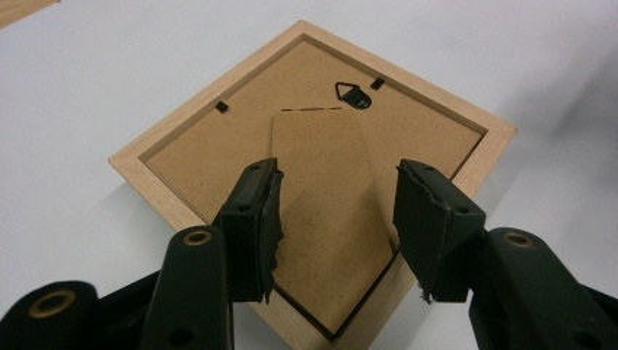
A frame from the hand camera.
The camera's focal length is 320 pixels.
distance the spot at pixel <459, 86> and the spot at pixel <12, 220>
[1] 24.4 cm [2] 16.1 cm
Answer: 1
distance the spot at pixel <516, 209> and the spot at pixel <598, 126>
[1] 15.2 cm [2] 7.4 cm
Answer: 2
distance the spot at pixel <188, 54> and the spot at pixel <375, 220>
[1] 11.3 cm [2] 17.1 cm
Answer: 2
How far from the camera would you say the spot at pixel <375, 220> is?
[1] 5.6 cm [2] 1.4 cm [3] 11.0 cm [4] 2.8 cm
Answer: 3
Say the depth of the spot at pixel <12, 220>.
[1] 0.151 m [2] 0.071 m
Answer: 1
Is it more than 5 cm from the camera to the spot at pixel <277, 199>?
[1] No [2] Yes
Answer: 2
